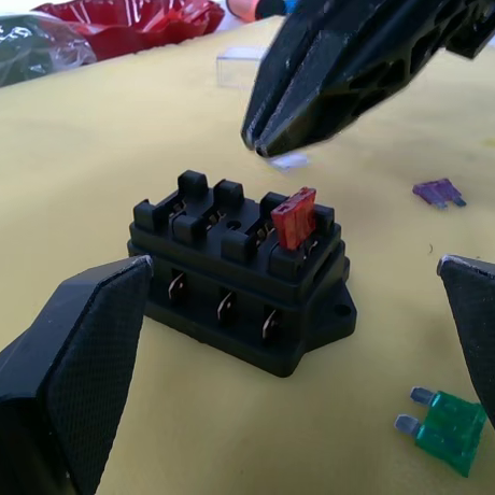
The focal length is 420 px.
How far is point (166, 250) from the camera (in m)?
0.14
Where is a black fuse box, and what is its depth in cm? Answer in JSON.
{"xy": [263, 301], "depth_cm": 12.4}
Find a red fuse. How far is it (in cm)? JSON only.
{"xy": [292, 217], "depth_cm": 12.2}
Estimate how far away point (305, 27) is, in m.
0.11
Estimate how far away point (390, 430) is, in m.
0.11
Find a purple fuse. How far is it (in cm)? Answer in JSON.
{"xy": [438, 193], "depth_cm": 20.4}
